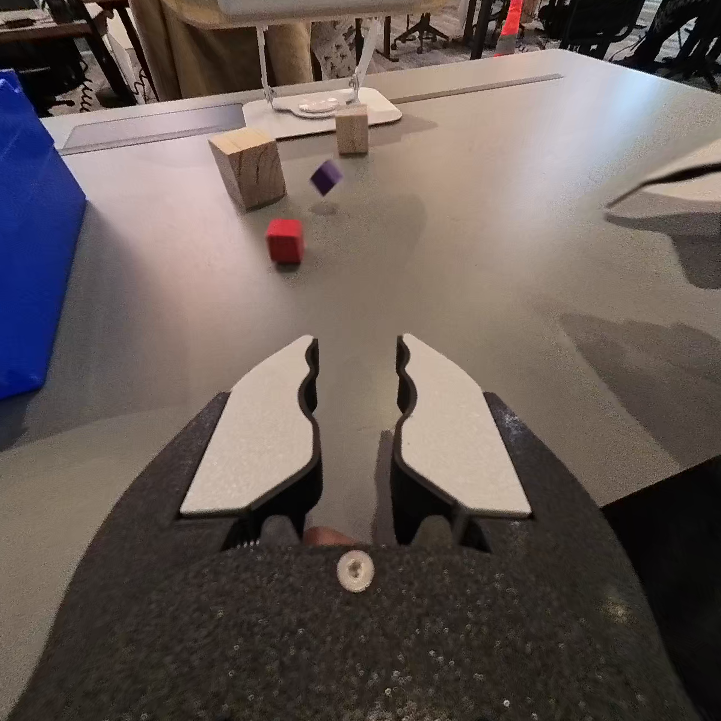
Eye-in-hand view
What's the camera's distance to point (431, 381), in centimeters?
~9.7cm.
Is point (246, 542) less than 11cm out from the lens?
Yes.
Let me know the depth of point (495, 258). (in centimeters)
~25.7cm.
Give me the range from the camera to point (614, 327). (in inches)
~8.3in.
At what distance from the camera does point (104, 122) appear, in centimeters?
~47.4cm.
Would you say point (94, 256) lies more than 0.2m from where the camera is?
Yes.
